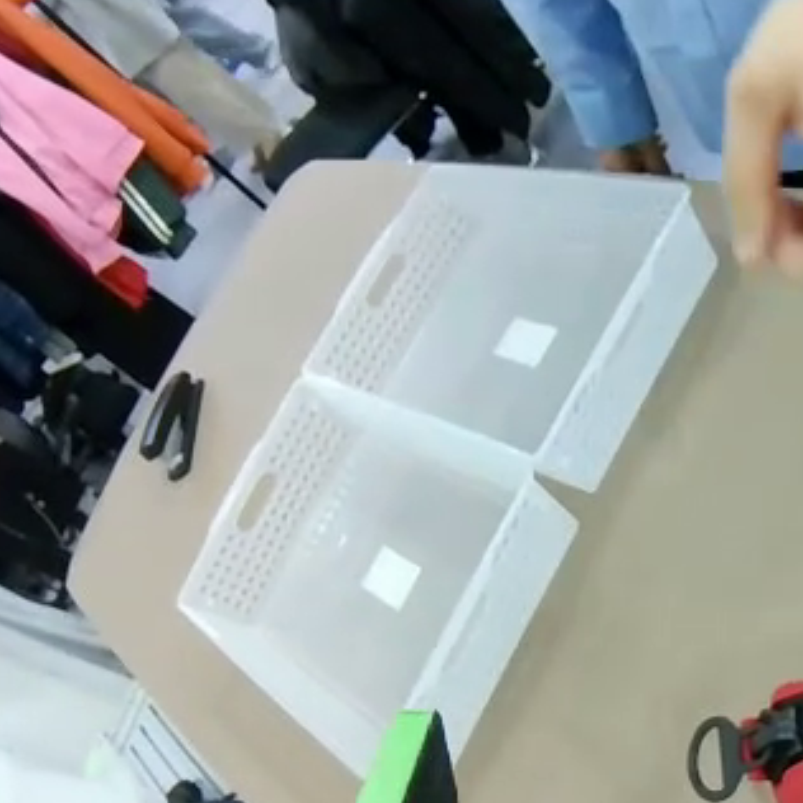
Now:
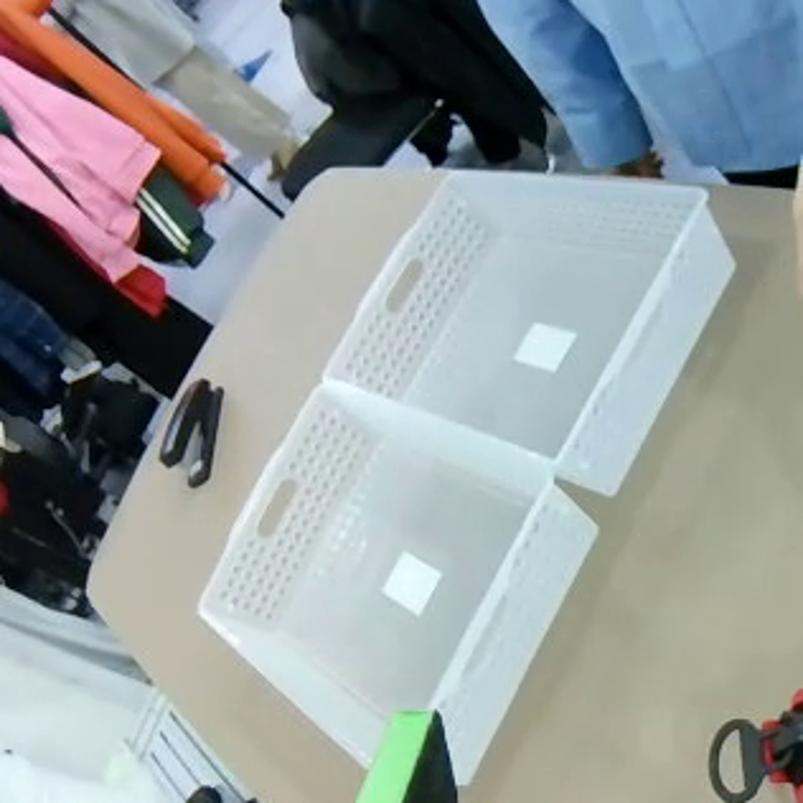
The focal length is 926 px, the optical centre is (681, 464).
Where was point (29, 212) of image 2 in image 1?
[11, 202]
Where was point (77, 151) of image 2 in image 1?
[60, 141]
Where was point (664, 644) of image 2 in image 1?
[644, 641]
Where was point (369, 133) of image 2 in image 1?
[353, 125]
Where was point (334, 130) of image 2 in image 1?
[317, 122]
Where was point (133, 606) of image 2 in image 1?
[113, 600]
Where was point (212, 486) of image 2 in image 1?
[192, 479]
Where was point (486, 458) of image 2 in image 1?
[467, 453]
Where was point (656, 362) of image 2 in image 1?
[638, 358]
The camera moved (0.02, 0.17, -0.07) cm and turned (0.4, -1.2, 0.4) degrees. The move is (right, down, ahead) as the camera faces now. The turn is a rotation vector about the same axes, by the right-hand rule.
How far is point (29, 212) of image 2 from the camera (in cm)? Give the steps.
Match in image 1: (11, 202)
Lens distortion: too large to triangulate
Estimated depth ≈ 148.6 cm
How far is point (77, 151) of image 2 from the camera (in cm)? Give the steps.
Match in image 1: (60, 141)
Lens distortion: too large to triangulate
Estimated depth ≈ 152.3 cm
